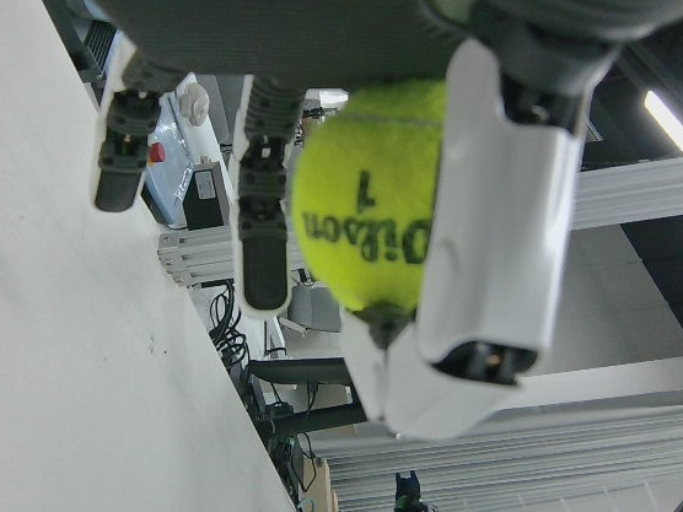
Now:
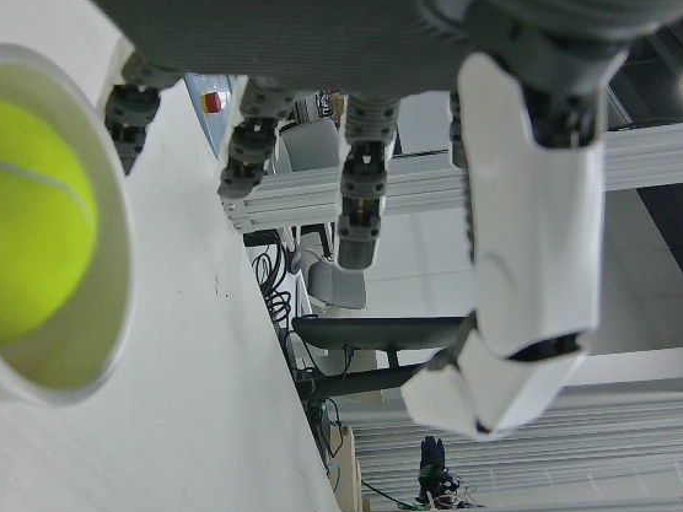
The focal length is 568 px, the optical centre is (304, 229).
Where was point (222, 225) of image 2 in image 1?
[160, 281]
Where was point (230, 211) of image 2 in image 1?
[168, 266]
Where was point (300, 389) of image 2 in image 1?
[261, 431]
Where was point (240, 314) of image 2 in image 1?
[183, 368]
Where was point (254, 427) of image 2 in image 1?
[202, 482]
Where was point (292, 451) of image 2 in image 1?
[252, 496]
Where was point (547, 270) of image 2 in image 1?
moved
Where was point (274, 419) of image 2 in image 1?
[228, 468]
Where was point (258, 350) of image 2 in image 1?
[207, 400]
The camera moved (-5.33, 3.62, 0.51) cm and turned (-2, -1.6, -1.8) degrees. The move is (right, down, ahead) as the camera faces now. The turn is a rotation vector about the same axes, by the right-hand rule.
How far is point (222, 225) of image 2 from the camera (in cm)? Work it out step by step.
Same point in image 1: (160, 281)
Lens distortion: small
With the camera's turn undone = (160, 281) rotated by (2, 1.6, 1.8) degrees = (176, 257)
Disparity in x = 176 − 222 = -46 px
Pixels from centre = 176 − 304 = -128 px
Depth = (focal length × move right − pixels from centre × move ahead) ÷ disparity = (568 × (-5.33) − (-128) × 0.51) ÷ (-46) = (-3027.44 − (-65.28)) ÷ (-46) = -2962.16 ÷ (-46) = 64.4 cm
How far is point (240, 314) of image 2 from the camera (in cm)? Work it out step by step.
Same point in image 1: (183, 368)
Lens distortion: small
With the camera's turn undone = (183, 368) rotated by (2, 1.6, 1.8) degrees = (196, 343)
Disparity in x = 196 − 240 = -44 px
Pixels from centre = 196 − 304 = -108 px
Depth = (focal length × move right − pixels from centre × move ahead) ÷ disparity = (568 × (-5.33) − (-108) × 0.51) ÷ (-44) = (-3027.44 − (-55.08)) ÷ (-44) = -2972.36 ÷ (-44) = 67.6 cm
